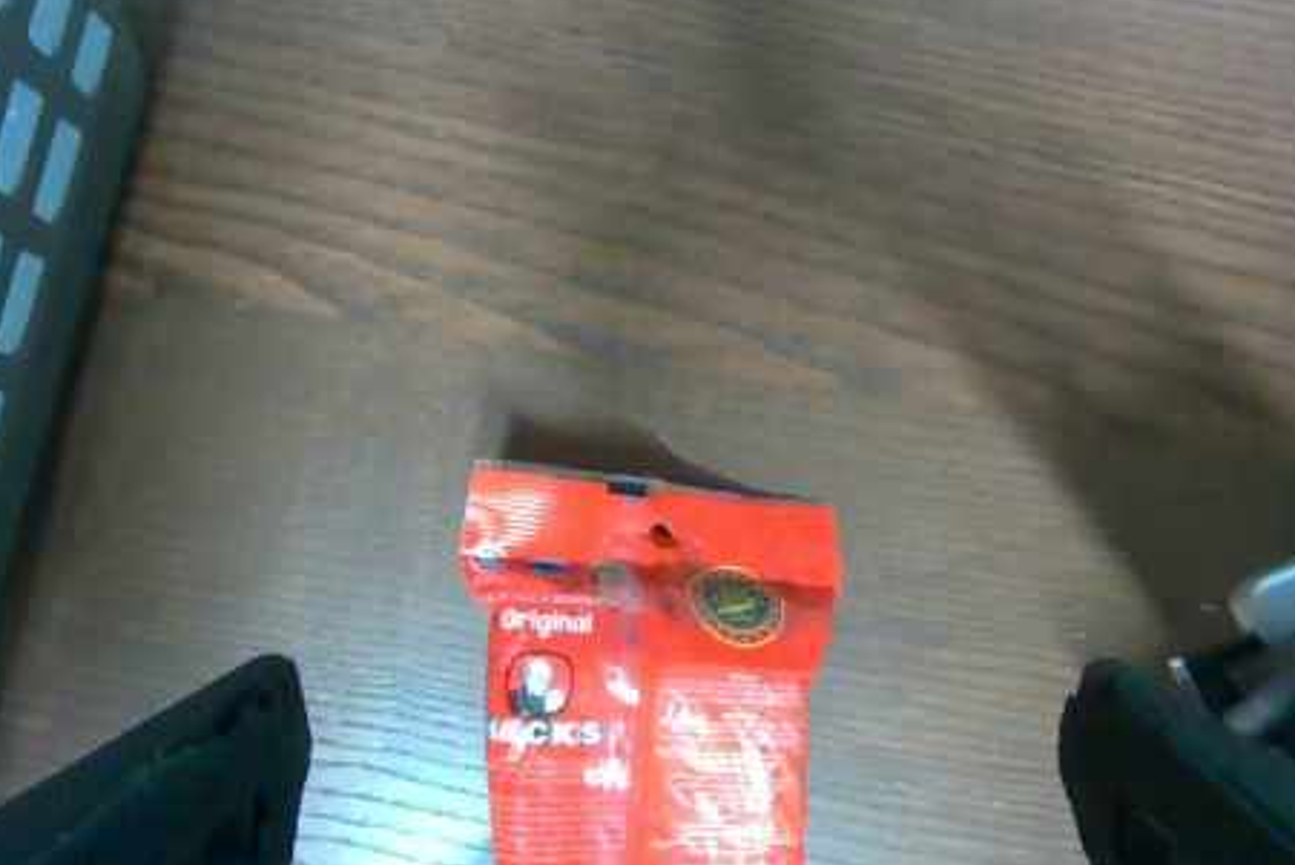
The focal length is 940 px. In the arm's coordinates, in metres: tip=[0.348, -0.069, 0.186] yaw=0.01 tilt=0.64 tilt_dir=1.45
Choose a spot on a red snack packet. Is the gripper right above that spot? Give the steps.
Red snack packet: pixel (656, 590)
Spot straight below the gripper: (616, 610)
Gap right in the picture ≈ 0.011 m
Gap up in the picture ≈ 0.005 m
Picture right, in the arm's axes = (cos(yaw), sin(yaw)) = (cos(0.01), sin(0.01)) = (1.000, 0.010)
Picture up, in the arm's axes = (-sin(yaw), cos(yaw)) = (-0.010, 1.000)
Move = gap right × picture right + gap up × picture up = 0.011 × (1.000, 0.010) + 0.005 × (-0.010, 1.000) = (0.011, 0.005) m
Target = tip + move = (0.348, -0.069) + (0.011, 0.005) = (0.359, -0.064) m
Length of the move = √(0.011² + 0.005²) = 0.012 m
Lined up (within 0.02 m)? 0.012 < 0.02, so yes
